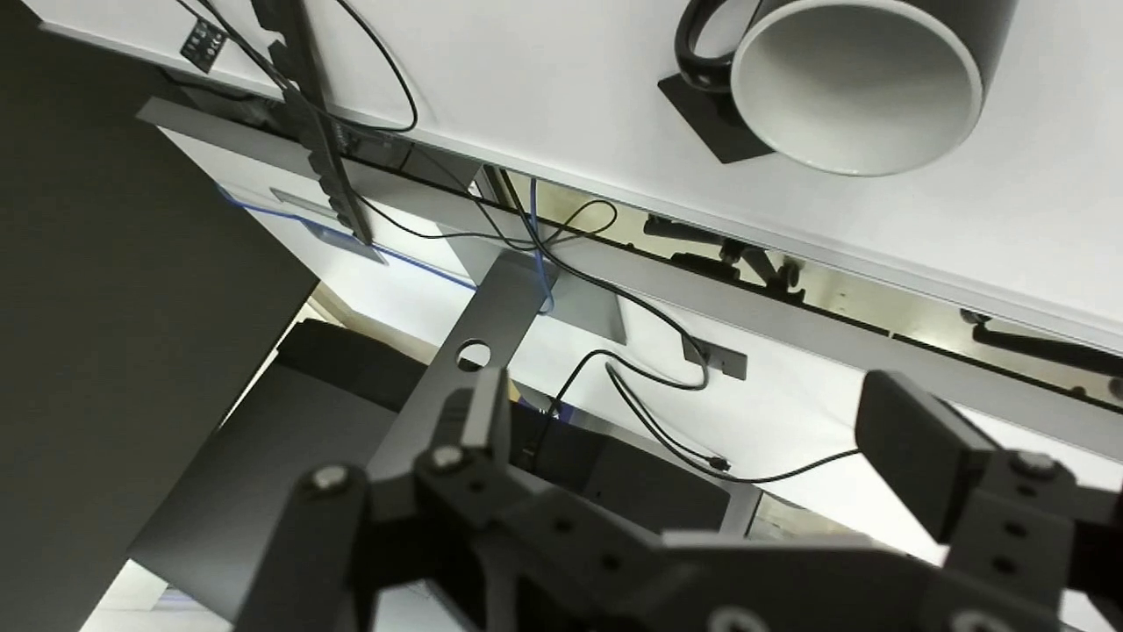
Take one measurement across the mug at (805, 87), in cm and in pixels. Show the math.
Actual size ≈ 11.1 cm
Endpoints: (695, 87), (989, 87)
Size in the image = 989 - 695 = 294 px
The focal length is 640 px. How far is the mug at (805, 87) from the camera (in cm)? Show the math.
Distance = focal length × actual size / size in the image = 640 × 11.1 / 294 = 24.2 cm
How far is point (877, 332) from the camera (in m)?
0.605
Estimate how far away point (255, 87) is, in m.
0.645
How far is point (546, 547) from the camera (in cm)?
8.7
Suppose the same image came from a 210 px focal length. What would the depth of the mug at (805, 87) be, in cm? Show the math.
Distance = focal length × actual size / size in the image = 210 × 11.1 / 294 = 7.9 cm
